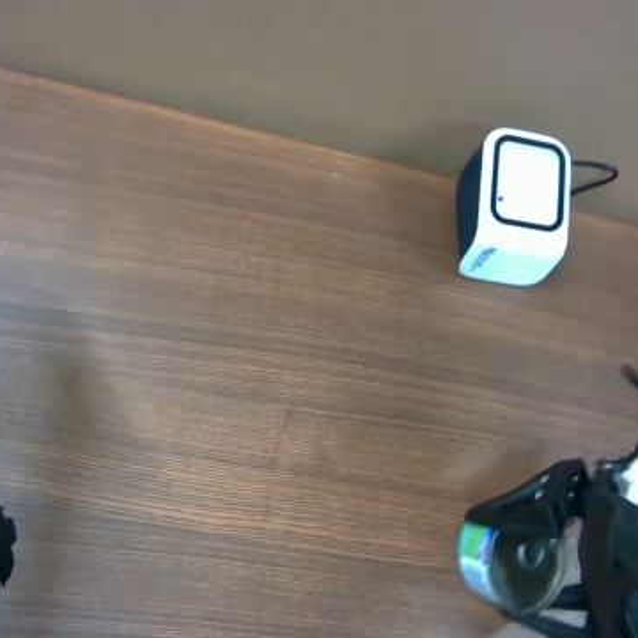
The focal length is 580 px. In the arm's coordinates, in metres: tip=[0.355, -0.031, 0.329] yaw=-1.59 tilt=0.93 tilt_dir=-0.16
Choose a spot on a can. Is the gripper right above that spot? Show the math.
Can: at (513, 564)
Spot straight below the gripper: (197, 584)
Gap right in the picture ≈ 0.206 m
Gap up in the picture ≈ 0.014 m
Picture right, in the arm's axes = (cos(yaw), sin(yaw)) = (cos(-1.59), sin(-1.59)) = (-0.019, -1.000)
Picture up, in the arm's axes = (-sin(yaw), cos(yaw)) = (1.000, -0.019)
Move = gap right × picture right + gap up × picture up = 0.206 × (-0.019, -1.000) + 0.014 × (1.000, -0.019) = (0.010, -0.206) m
New position = tip + move = (0.355, -0.031) + (0.010, -0.206) = (0.365, -0.237) m
Length of the move = √(0.010² + (-0.206)²) = 0.206 m
Lined up (within 0.02 m)? 0.206 ≥ 0.02, so no
